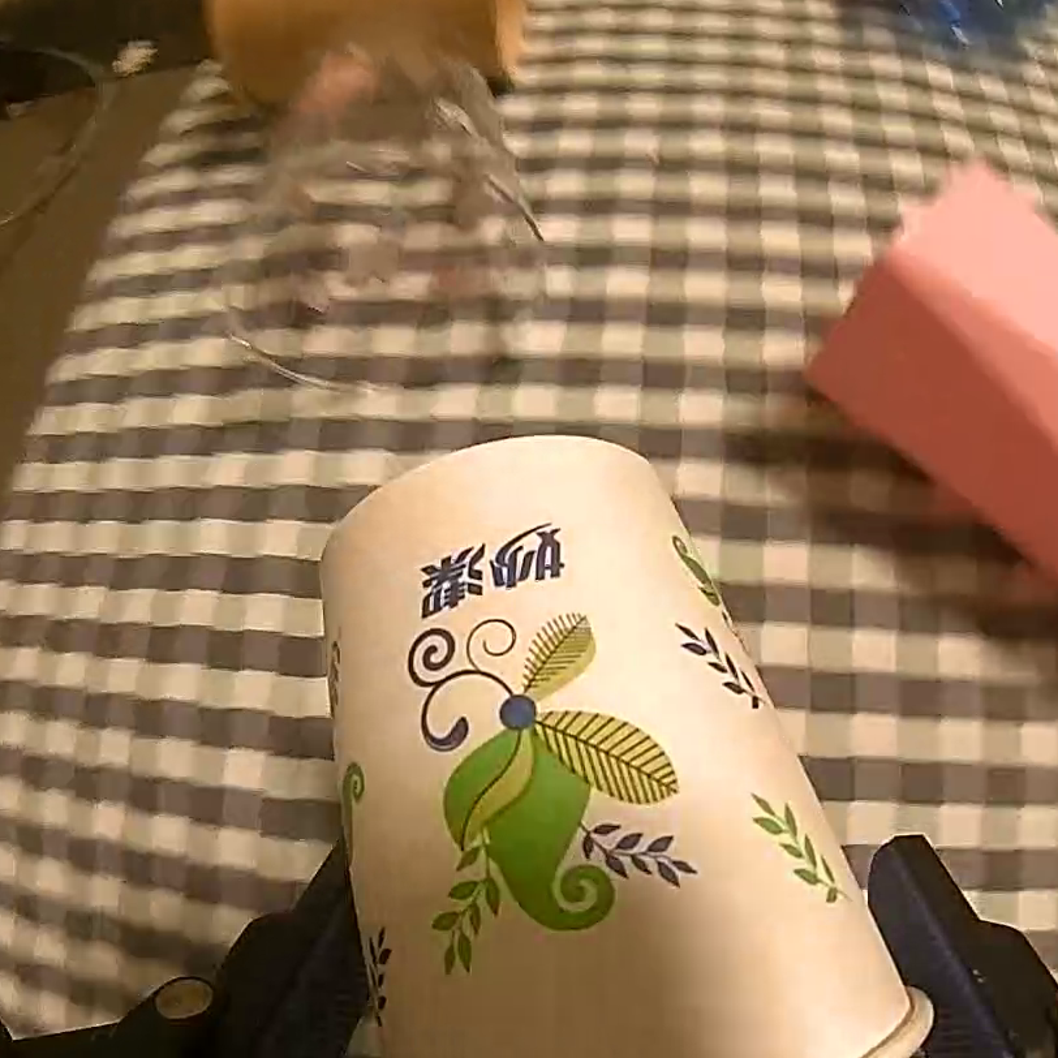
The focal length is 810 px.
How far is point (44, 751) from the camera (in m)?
0.17
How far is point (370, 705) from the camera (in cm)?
8.7
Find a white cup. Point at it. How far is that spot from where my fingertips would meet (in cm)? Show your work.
Where the fingertips would meet: at (644, 850), depth ≈ 12.9 cm
White cup: at (627, 958), depth ≈ 6.8 cm
Ahead = object depth - fingertip depth = 6.8 - 12.9 = -6.1 cm
Right of the fingertips ≈ -0.2 cm
Down from the fingertips ≈ -0.7 cm
Total distance = sqrt(ahead^2 + right^2 + down^2) = sqrt((-6.1)^2 + (-0.2)^2 + (-0.7)^2) = 6.1 cm
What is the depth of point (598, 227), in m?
0.20
